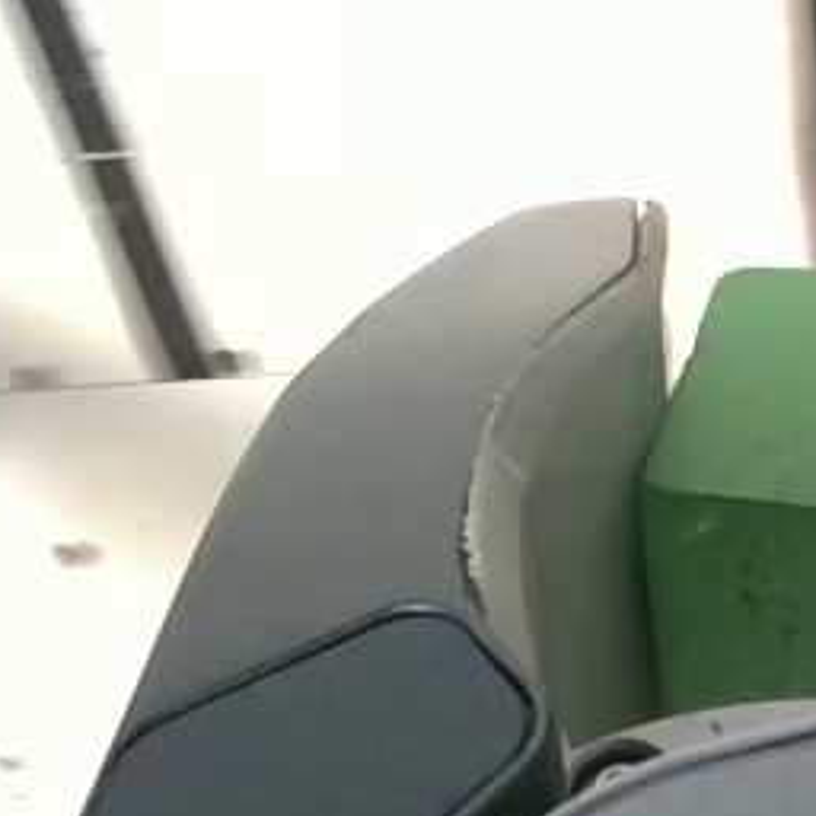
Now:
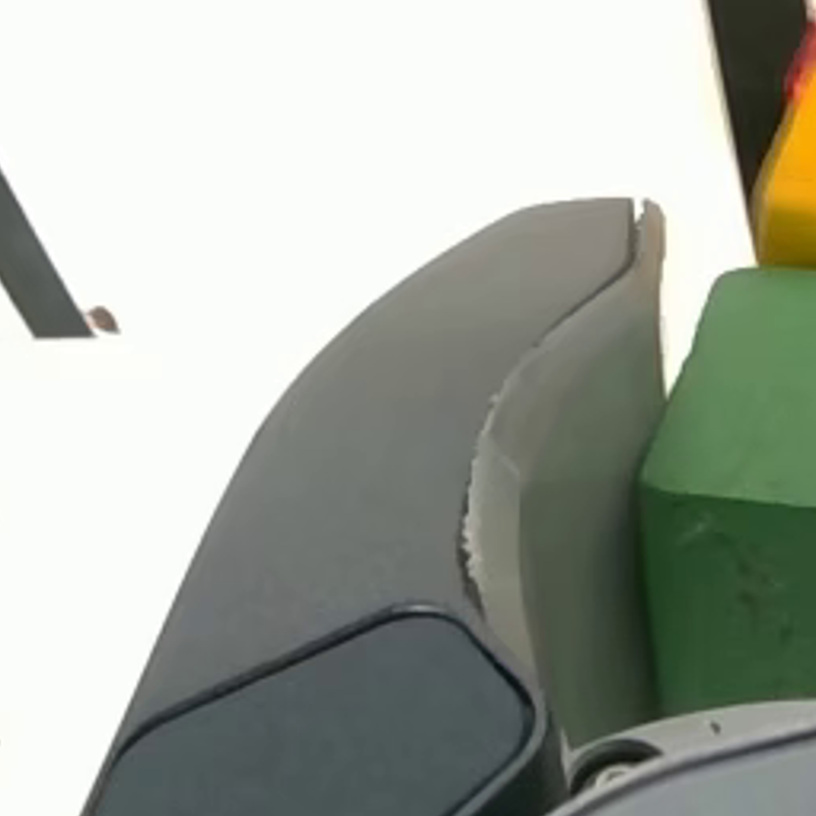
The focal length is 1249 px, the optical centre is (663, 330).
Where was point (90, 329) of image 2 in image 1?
[212, 370]
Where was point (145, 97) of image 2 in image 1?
[307, 166]
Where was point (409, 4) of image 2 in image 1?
[550, 90]
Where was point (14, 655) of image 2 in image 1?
[74, 692]
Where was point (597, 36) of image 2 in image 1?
[702, 114]
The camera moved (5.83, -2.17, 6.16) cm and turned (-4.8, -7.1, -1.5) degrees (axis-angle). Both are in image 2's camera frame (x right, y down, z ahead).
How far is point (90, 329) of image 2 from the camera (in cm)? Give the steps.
Same point in image 1: (212, 370)
Lens distortion: small
Corrected for the turn = (212, 370) rotated by (4.8, 7.1, 1.5) degrees = (380, 256)
Parallax in x = 380 − 90 = 290 px
Pixels from centre = 380 − 663 = -283 px
Depth = (focal length × move right − pixels from centre × move ahead) ÷ parallax = (1249 × 5.83 − (-283) × 6.16) ÷ 290 = (7281.67 − (-1743.28)) ÷ 290 = 9024.95 ÷ 290 = 31.1 cm
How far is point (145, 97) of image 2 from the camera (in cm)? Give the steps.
Same point in image 1: (307, 166)
Lens distortion: small
Corrected for the turn = (307, 166) rotated by (4.8, 7.1, 1.5) degrees = (471, 57)
Parallax in x = 471 − 145 = 326 px
Pixels from centre = 471 − 663 = -192 px
Depth = (focal length × move right − pixels from centre × move ahead) ÷ parallax = (1249 × 5.83 − (-192) × 6.16) ÷ 326 = (7281.67 − (-1182.72)) ÷ 326 = 8464.39 ÷ 326 = 26.0 cm
